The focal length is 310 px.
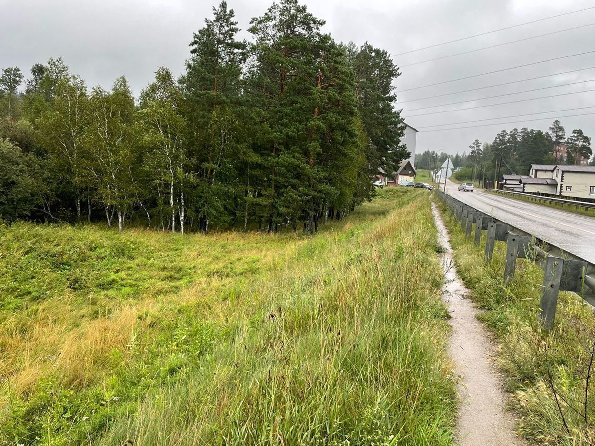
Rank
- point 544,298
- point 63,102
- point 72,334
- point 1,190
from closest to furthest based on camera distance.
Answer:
point 544,298 → point 72,334 → point 1,190 → point 63,102

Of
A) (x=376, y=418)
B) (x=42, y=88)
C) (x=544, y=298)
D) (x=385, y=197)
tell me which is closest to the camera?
(x=376, y=418)

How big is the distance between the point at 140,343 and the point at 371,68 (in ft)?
101

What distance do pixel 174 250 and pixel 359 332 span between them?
15.9 m

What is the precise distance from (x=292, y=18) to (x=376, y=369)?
911 inches

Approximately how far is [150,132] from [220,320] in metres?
19.7

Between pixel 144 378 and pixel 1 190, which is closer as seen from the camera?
pixel 144 378

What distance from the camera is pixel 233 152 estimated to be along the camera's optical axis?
917 inches

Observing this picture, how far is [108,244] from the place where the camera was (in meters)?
15.8

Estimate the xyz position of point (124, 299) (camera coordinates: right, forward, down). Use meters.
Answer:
(-5.68, 10.32, 2.51)

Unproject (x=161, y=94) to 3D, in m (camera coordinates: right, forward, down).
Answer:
(-9.90, 22.87, -9.38)

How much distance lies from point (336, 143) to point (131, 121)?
62.7 feet

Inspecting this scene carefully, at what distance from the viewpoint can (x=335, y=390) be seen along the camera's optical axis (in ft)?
7.73

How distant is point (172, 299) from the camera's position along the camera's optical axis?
9432 millimetres

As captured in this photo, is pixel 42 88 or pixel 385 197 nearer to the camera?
pixel 42 88

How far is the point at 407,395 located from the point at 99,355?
5.24m

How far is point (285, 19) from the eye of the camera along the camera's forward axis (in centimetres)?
2049

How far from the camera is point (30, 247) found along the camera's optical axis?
13.9 m

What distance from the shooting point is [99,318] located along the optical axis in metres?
8.33

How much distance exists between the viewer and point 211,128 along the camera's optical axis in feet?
72.1

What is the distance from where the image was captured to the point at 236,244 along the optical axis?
19.5 metres

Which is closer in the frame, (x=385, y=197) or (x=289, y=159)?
(x=289, y=159)

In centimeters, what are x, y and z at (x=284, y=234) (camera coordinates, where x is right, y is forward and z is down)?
(-98, 2363, 85)
